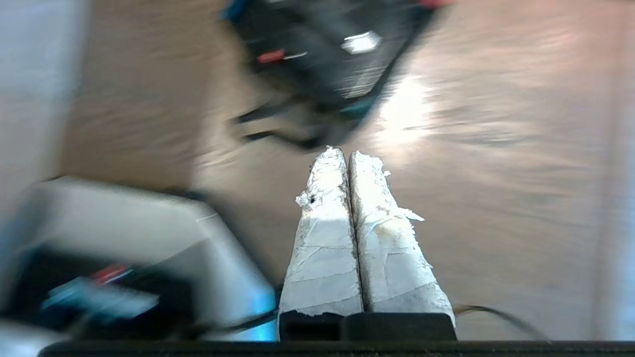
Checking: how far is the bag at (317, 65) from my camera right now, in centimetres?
49.9 cm.
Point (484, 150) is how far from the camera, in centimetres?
60.4 cm.
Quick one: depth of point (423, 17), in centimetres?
49.5 cm.
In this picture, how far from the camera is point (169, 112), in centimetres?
66.1 cm.
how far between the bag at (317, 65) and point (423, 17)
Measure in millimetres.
184 mm.
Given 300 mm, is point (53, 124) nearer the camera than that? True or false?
False.
